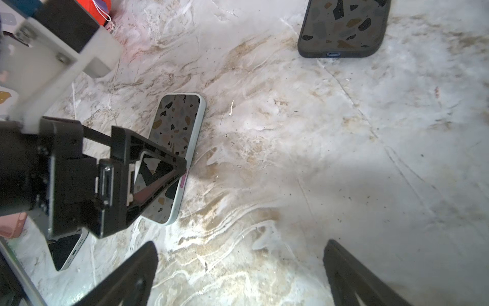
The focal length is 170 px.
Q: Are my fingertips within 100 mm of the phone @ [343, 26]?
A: No.
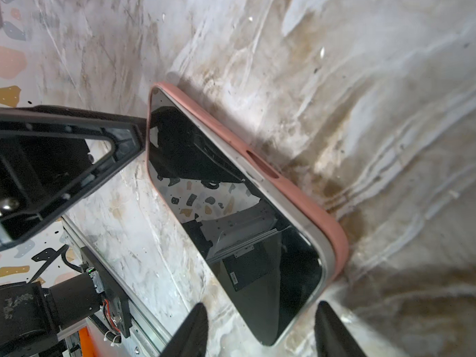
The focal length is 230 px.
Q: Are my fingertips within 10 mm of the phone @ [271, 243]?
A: No.
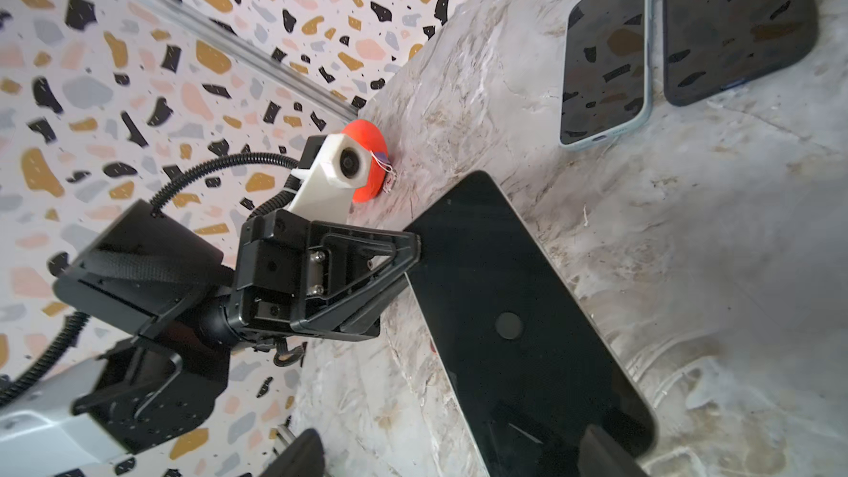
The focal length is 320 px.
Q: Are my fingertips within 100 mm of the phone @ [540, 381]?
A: Yes.
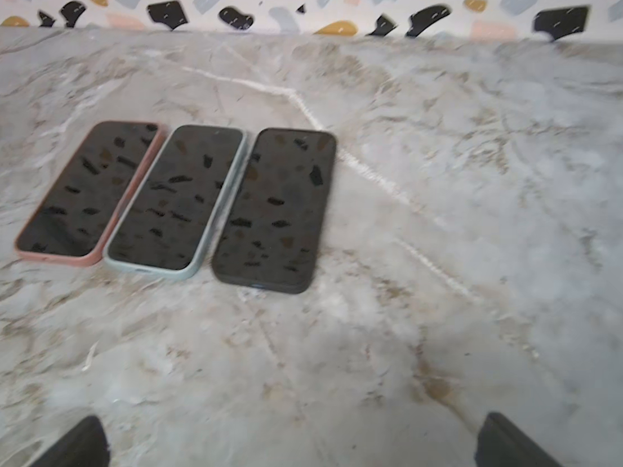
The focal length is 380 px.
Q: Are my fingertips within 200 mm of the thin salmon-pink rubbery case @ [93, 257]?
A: No.
